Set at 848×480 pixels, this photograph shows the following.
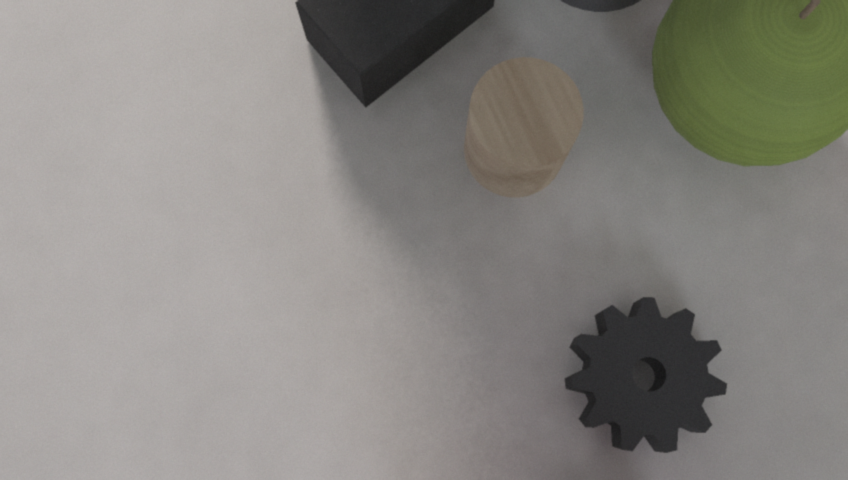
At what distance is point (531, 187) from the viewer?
1.107 feet

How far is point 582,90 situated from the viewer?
0.359 m

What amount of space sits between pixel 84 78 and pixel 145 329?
0.346 ft

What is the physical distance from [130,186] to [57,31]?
73mm

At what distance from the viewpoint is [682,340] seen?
322 millimetres

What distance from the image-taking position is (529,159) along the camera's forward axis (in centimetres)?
30.7

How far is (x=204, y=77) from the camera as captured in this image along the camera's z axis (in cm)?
36.0

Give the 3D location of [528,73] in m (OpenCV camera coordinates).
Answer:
(0.036, -0.058, 0.313)

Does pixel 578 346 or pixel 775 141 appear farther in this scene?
pixel 578 346

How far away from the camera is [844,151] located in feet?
1.161

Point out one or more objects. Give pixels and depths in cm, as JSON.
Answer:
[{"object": "cylinder", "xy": [521, 126], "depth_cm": 30.9}]

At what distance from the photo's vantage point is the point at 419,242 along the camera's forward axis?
34.7cm

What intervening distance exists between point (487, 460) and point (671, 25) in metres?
0.169

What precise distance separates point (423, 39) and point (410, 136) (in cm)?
3.9

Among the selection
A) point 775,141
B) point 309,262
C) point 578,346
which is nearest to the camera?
point 775,141

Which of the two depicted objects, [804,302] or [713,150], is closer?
[713,150]

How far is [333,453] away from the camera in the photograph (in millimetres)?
331

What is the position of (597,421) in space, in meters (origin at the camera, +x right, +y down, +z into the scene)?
(0.061, 0.064, 0.316)
